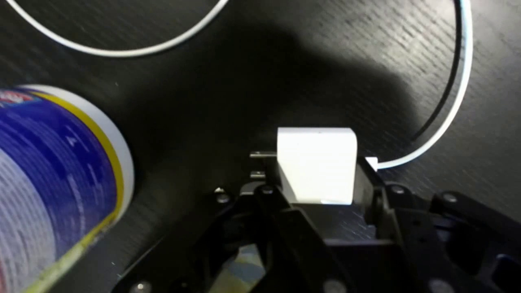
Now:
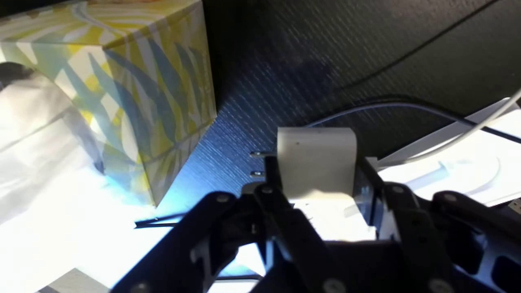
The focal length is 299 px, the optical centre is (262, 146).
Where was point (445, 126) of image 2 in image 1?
out of view
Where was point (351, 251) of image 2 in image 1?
on the gripper
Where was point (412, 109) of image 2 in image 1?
out of view
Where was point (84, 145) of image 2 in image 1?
out of view
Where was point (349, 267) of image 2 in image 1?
on the gripper
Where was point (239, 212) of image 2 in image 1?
on the gripper
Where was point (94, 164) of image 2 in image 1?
out of view
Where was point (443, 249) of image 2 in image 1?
on the gripper
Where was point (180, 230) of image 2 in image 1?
on the gripper
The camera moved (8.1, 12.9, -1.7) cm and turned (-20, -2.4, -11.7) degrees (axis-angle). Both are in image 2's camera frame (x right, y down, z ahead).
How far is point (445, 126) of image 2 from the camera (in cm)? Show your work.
In image 1: out of view, so can't triangulate
Estimated depth ≈ 25.7 cm
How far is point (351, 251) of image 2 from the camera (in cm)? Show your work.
In image 1: it moves with the camera, so can't triangulate
Estimated depth ≈ 9.3 cm
